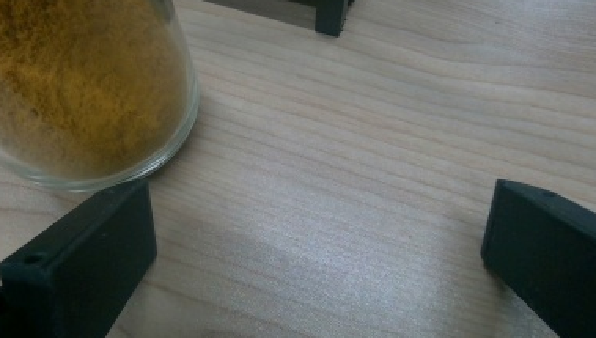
Query: What's the camera depth reading for the spot at pixel <202, 233>? No need to be exact.
Result: ~80 millimeters.
Query: What's the range from the camera to the spot at pixel <515, 305>? No need to be exact.
Result: ~74 millimeters.
Query: What's the range from the camera to the spot at pixel <285, 236>? No need to be exact.
Result: ~80 millimeters.
Query: For this image, is the camera closer to the spot at pixel <315, 54> or not, when compared with the spot at pixel <162, 321>? Yes or no?
Result: No.
Query: What's the depth to the spot at pixel <172, 113>? No need to be exact.
Result: ~75 millimeters.
Query: What's the camera depth reading for the spot at pixel <423, 178>? No need to be exact.
Result: ~88 millimeters.
